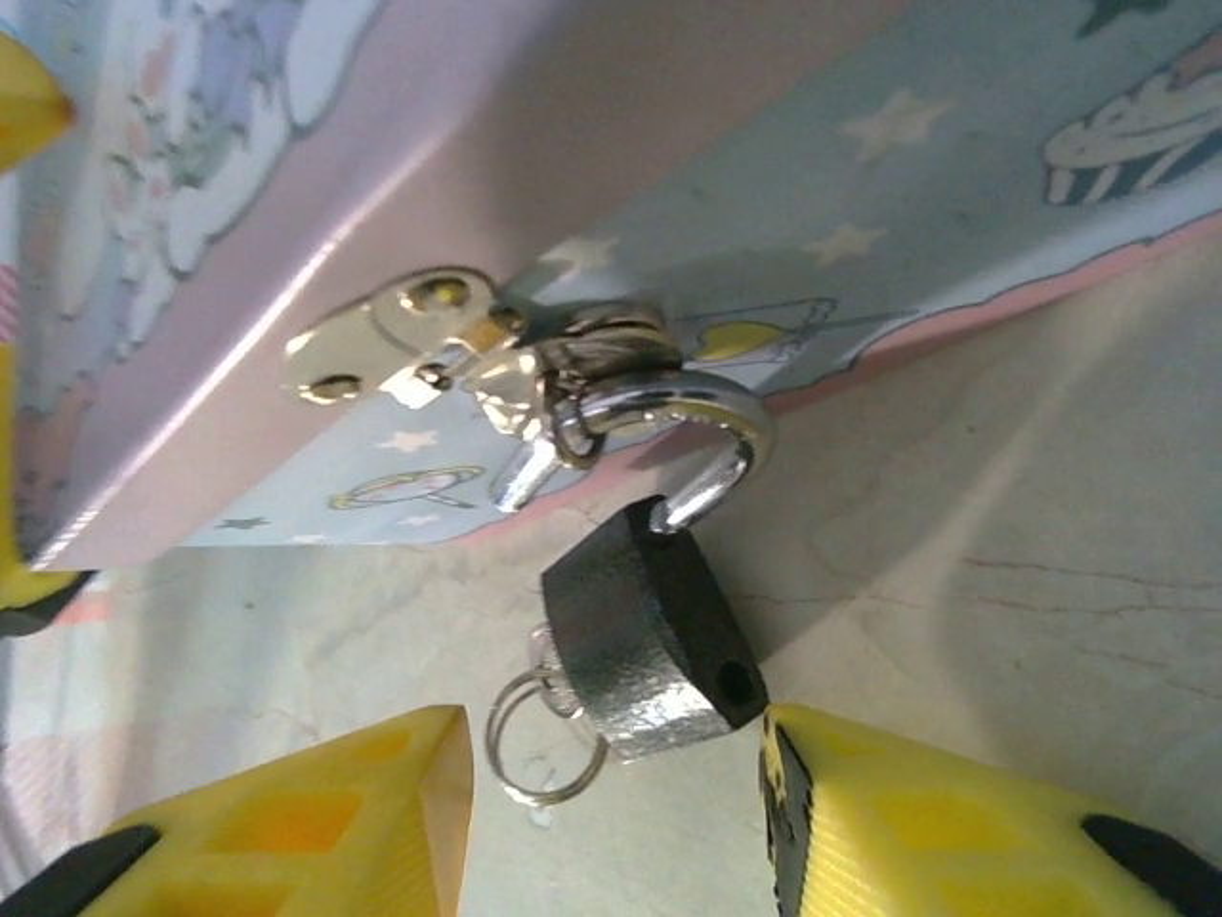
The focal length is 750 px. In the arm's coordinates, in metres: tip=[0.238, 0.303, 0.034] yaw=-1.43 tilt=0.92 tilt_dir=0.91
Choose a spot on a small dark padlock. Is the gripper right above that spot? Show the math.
Small dark padlock: pixel (646, 646)
Spot straight below the gripper: (659, 732)
Offset right in the image ≈ 0.002 m
Offset up in the image ≈ 0.012 m
Image right, in the arm's axes = (cos(yaw), sin(yaw)) = (cos(-1.43), sin(-1.43)) = (0.140, -0.990)
Image up, in the arm's axes = (-sin(yaw), cos(yaw)) = (0.990, 0.140)
Move = offset right × image right + offset up × image up = 0.002 × (0.140, -0.990) + 0.012 × (0.990, 0.140) = (0.012, 0.000) m
New position = tip + move = (0.238, 0.303) + (0.012, 0.000) = (0.250, 0.303) m
Length of the move = √(0.012² + 0.000²) = 0.012 m
Lined up (within 0.02 m)? 0.012 < 0.02, so yes
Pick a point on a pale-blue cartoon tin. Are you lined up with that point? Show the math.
Pale-blue cartoon tin: pixel (573, 136)
Spot straight below the gripper: (659, 732)
Offset right in the image ≈ 0.038 m (as if seen from straight overhead; perspective puts the point's pixel left of the landing spot)
Offset up in the image ≈ 0.046 m
Image right, in the arm's axes = (cos(yaw), sin(yaw)) = (cos(-1.43), sin(-1.43)) = (0.140, -0.990)
Image up, in the arm's axes = (-sin(yaw), cos(yaw)) = (0.990, 0.140)
Move = offset right × image right + offset up × image up = 0.038 × (0.140, -0.990) + 0.046 × (0.990, 0.140) = (0.051, -0.031) m
New position = tip + move = (0.238, 0.303) + (0.051, -0.031) = (0.289, 0.272) m
Length of the move = √(0.051² + (-0.031)²) = 0.060 m
Lined up (within 0.02 m)? 0.060 ≥ 0.02, so no
